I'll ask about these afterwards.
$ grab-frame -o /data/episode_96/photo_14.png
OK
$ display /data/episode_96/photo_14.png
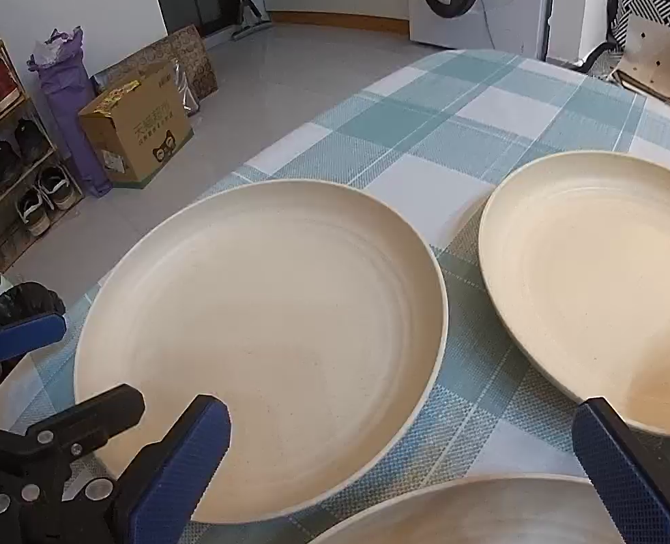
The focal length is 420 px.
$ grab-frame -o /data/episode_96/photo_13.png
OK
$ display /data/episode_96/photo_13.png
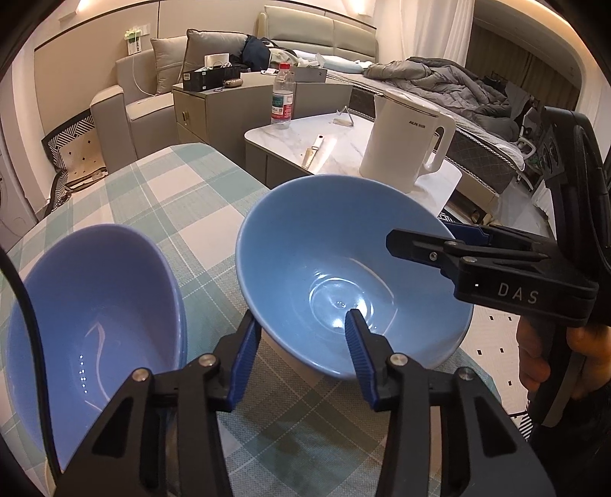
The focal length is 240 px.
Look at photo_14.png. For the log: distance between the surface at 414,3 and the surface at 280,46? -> Approx. 0.78 m
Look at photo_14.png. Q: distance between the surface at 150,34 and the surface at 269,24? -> Approx. 1.13 m
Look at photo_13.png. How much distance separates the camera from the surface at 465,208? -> Approx. 1.22 m
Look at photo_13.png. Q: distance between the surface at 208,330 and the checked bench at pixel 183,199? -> Approx. 0.19 m
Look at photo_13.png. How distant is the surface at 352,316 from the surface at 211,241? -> Approx. 0.19 m
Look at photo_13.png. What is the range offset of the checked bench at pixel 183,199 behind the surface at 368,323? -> Approx. 0.10 m
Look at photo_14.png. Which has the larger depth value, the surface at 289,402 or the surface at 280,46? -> The surface at 280,46
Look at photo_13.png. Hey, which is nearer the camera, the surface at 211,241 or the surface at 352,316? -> The surface at 352,316
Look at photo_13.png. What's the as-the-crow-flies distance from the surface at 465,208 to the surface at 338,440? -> Approx. 1.53 m
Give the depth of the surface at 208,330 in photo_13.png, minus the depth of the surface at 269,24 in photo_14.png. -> -2.11 m
